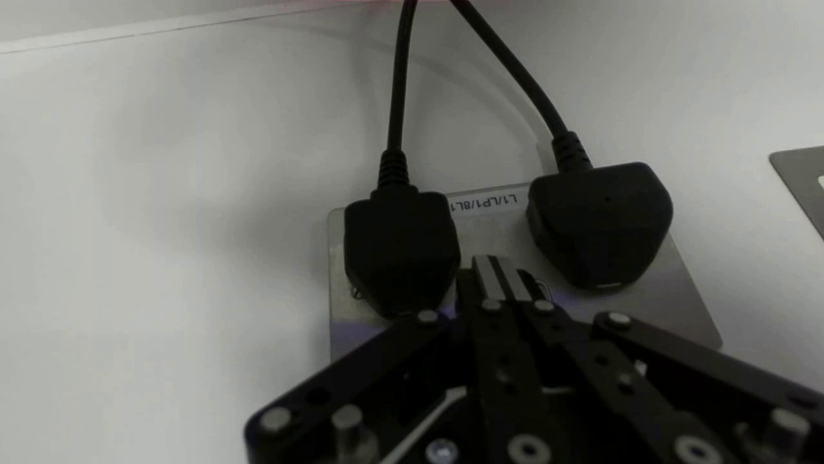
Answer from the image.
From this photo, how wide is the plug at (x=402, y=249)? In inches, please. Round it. 2 inches.
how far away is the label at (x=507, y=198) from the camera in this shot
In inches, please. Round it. 8 inches.
